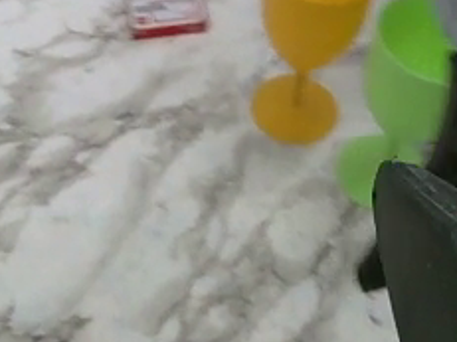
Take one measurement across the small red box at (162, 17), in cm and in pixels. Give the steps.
Physical size: about 7.1 cm
Edges: (130, 21), (207, 12)
Apparent size = sqrt((207 - 130)^2 + (21 - 12)^2) = 78 px
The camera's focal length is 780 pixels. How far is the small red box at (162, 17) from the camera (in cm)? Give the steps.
Distance = focal length * physical size / apparent size = 780 * 7.1 / 78 = 71.0 cm
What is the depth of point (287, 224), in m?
0.596
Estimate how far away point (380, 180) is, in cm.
15.0
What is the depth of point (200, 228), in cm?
59.1
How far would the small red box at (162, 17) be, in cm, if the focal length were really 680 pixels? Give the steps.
Distance = focal length * physical size / apparent size = 680 * 7.1 / 78 = 61.9 cm
